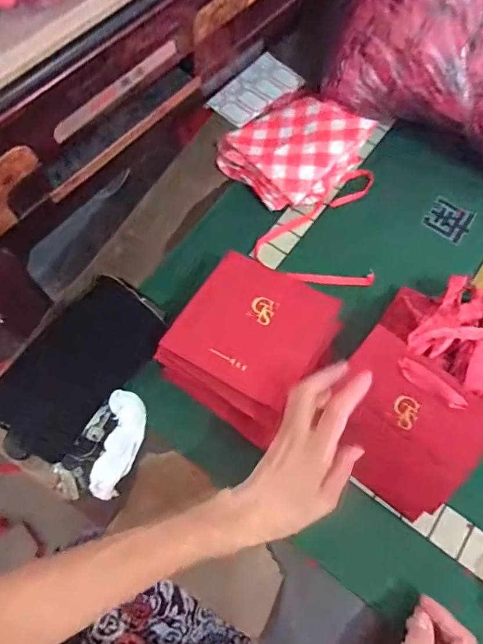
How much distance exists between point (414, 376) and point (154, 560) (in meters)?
0.273

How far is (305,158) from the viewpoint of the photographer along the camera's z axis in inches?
21.68

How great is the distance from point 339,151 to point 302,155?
4.5 centimetres

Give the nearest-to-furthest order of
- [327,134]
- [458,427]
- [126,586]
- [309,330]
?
[126,586], [458,427], [309,330], [327,134]

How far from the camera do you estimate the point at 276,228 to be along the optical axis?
56.1 cm

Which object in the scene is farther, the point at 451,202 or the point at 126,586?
the point at 451,202

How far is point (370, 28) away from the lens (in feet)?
1.765

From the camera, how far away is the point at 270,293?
47.4cm

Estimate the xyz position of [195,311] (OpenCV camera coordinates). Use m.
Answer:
(-0.047, -0.011, 0.454)

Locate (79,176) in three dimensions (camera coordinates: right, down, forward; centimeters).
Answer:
(-15.6, -14.0, 42.4)

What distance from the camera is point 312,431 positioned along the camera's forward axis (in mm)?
358

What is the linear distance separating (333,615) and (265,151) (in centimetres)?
52.1

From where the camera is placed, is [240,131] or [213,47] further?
[240,131]

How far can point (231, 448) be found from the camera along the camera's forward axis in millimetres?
462

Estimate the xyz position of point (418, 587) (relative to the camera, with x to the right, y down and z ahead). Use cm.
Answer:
(16.9, 25.4, 42.1)

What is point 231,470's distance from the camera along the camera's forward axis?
45.7 centimetres

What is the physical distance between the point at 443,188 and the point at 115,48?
0.435m

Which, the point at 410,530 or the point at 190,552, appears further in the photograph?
the point at 410,530

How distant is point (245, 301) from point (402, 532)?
28.0 cm

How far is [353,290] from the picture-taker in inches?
20.90

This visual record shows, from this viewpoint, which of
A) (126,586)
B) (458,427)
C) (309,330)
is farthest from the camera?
(309,330)

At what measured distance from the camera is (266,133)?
0.581 metres

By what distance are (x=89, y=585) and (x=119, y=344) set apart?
0.237m
